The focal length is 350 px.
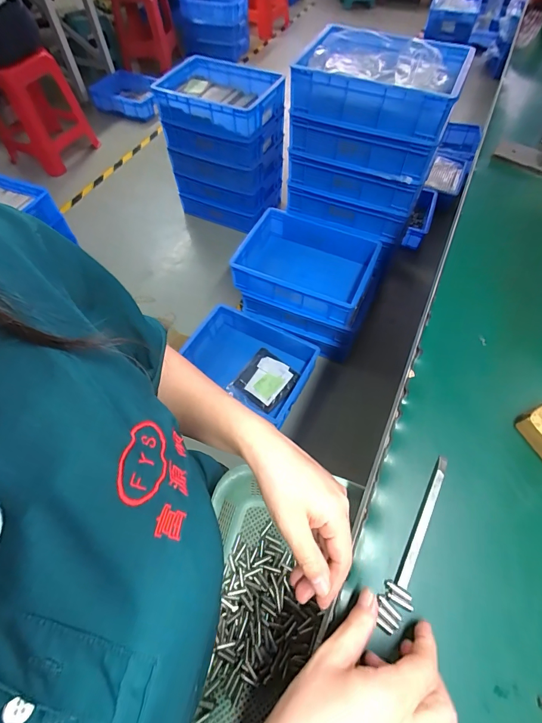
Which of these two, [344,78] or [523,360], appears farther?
[344,78]

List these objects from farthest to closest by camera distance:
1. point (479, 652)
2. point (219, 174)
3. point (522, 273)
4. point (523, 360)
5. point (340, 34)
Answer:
1. point (219, 174)
2. point (340, 34)
3. point (522, 273)
4. point (523, 360)
5. point (479, 652)

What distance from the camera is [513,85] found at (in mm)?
693

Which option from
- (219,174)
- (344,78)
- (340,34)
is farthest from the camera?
(219,174)

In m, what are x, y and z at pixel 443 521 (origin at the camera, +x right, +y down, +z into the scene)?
(0.156, 0.144, 0.319)

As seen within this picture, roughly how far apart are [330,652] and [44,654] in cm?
18.3

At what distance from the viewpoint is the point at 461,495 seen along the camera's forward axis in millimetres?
331

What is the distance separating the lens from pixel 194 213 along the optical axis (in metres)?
1.614

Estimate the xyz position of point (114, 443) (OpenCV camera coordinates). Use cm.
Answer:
(-8.4, 4.4, 19.0)

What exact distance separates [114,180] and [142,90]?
0.598 meters

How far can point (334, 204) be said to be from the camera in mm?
1092

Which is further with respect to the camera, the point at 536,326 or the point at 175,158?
the point at 175,158

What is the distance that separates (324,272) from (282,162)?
0.684 meters

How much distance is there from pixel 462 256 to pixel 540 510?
0.348 meters

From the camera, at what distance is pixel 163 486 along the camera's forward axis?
0.675 feet

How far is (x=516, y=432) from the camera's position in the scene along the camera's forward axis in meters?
0.363

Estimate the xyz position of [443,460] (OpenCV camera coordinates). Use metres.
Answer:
(0.168, 0.096, 0.344)

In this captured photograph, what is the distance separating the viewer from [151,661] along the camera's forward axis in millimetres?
179

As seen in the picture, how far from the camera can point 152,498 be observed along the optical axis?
0.650ft

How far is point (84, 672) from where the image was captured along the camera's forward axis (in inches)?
6.10

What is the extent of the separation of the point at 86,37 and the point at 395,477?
114.04 inches

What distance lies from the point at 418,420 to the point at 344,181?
2.905ft

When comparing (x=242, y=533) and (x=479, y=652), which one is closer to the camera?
(x=479, y=652)
